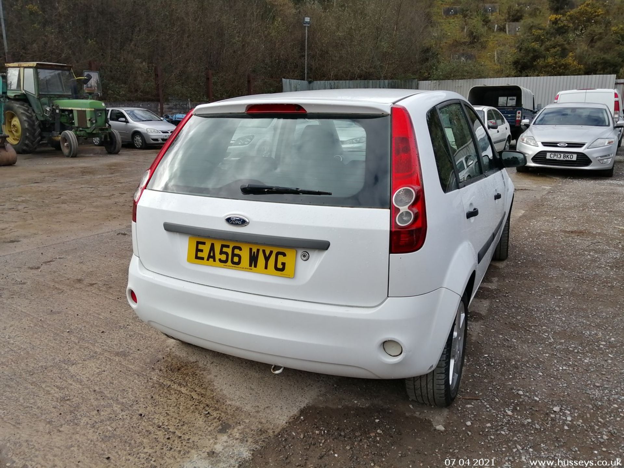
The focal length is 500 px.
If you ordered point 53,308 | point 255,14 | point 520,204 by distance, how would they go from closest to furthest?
point 53,308
point 520,204
point 255,14

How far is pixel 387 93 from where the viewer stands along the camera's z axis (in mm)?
2891

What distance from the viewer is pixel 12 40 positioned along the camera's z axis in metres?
21.1

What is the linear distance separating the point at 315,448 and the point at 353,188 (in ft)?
4.10

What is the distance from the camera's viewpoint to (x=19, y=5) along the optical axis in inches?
842

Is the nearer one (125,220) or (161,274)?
(161,274)

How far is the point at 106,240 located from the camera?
19.7 ft

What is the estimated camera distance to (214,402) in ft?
9.05

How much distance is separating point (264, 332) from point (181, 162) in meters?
1.07

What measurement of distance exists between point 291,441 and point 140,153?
1506cm

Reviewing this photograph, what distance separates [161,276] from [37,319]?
1.70 m

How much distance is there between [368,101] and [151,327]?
85.2 inches

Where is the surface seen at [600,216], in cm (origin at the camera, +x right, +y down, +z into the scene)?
(416, -25, 725)

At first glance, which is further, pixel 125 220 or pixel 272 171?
pixel 125 220

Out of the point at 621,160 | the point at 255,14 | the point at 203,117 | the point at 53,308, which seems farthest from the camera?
the point at 255,14

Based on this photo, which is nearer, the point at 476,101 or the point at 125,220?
the point at 125,220

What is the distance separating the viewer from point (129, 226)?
22.0 feet

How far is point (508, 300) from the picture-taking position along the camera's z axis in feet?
13.8

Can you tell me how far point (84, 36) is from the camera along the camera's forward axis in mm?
23375

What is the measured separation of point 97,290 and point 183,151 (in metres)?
2.14

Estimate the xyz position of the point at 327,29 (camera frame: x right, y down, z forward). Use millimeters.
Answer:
(1024, -13839, 34000)

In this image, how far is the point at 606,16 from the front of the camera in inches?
1649

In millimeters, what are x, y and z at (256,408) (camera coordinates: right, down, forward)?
(-297, 940, 2705)
